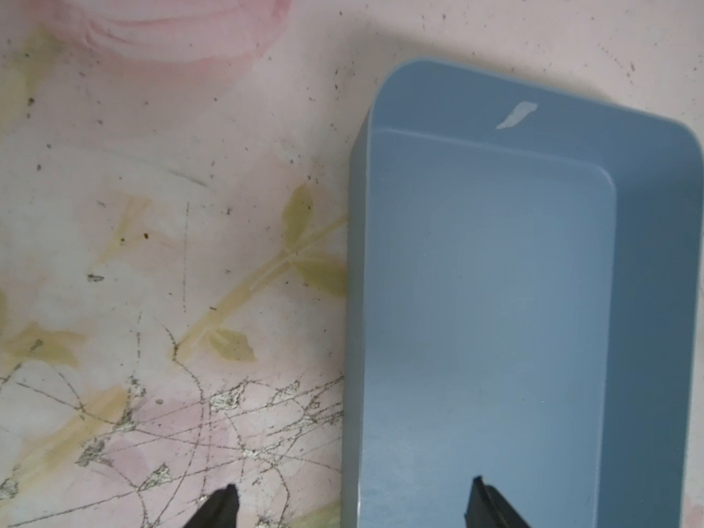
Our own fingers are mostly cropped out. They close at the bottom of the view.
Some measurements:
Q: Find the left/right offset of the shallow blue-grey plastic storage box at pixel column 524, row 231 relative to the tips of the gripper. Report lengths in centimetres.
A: right: 9
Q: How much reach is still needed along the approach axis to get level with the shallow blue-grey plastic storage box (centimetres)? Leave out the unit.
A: 13
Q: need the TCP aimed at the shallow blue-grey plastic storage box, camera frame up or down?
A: up
